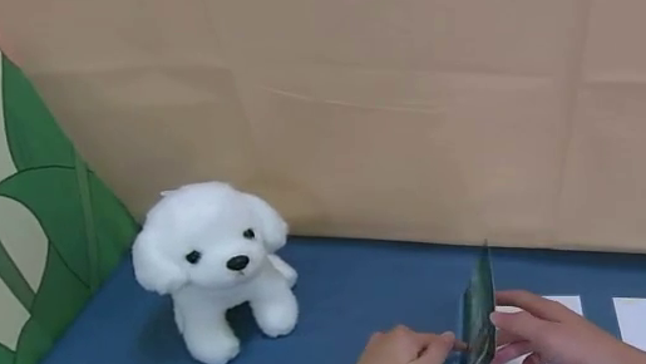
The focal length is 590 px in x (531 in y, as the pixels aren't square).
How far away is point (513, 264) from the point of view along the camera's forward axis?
674 mm

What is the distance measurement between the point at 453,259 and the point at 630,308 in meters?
0.217

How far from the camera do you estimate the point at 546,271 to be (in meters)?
0.659

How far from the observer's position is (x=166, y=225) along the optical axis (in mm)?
549

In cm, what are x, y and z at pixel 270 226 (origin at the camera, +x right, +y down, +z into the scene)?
(-4.6, 4.6, 57.8)

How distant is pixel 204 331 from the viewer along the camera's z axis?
615mm

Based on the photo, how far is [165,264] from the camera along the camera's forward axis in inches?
21.40

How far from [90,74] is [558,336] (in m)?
0.499

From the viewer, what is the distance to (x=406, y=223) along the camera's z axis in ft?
2.255

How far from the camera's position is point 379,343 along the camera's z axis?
524 mm

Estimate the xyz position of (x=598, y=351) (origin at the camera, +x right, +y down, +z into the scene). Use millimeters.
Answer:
(200, 140, 403)

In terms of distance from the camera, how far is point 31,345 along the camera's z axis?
0.657 metres

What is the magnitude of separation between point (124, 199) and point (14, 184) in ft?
0.490

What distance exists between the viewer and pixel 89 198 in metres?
0.730

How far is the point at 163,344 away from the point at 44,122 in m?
0.264

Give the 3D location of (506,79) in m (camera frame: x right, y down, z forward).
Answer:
(0.165, -0.106, 0.530)

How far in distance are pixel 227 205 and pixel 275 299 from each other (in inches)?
5.41
